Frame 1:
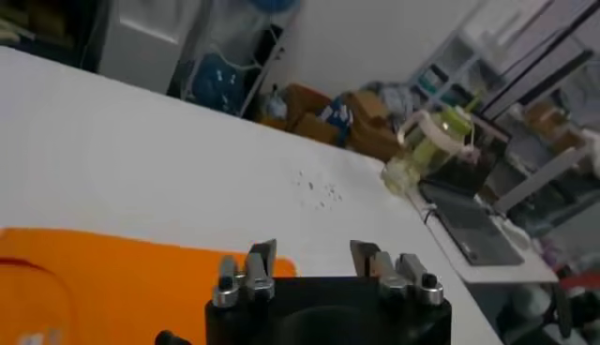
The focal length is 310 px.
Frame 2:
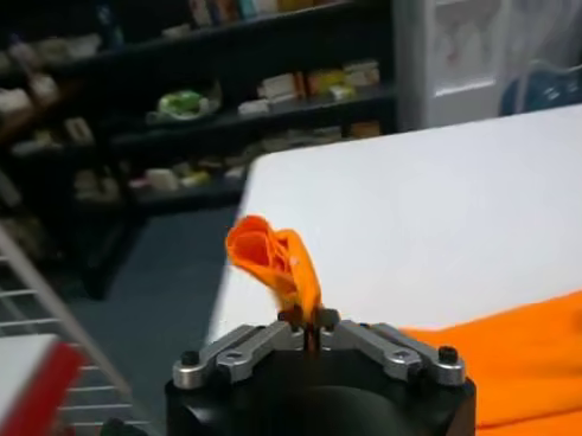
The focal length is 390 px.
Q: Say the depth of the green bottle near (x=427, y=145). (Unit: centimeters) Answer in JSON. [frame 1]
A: {"answer_cm": 68.3}
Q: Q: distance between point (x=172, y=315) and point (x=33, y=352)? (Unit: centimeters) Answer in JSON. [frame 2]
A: {"answer_cm": 113.6}
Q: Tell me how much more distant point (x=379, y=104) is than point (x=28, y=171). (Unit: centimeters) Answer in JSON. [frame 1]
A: {"answer_cm": 201.2}
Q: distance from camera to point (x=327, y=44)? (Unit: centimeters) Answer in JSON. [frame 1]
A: {"answer_cm": 205.2}
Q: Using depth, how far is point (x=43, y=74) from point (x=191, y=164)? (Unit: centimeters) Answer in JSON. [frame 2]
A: {"answer_cm": 74.6}
